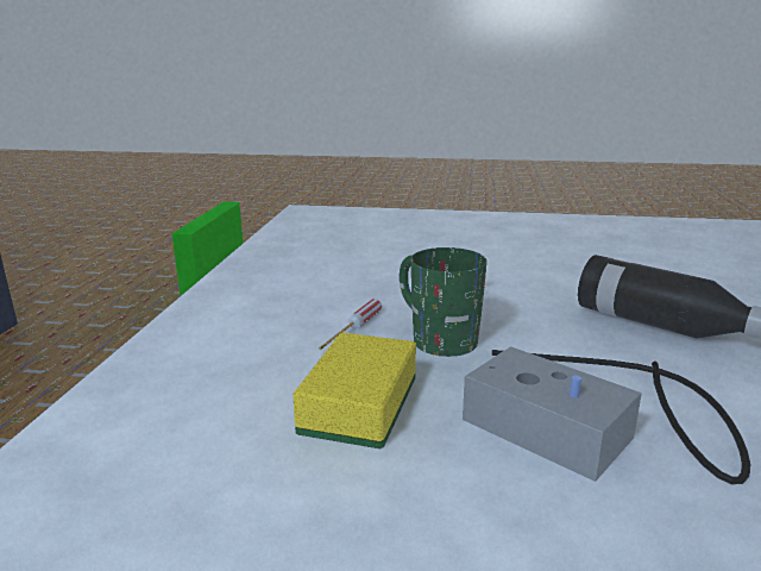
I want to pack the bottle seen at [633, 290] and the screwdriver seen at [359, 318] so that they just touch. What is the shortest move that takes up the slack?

8.4 inches

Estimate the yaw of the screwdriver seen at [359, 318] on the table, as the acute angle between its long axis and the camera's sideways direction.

63 degrees

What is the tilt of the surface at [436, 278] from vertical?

1 degree

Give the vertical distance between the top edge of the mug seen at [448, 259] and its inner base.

3.3 inches

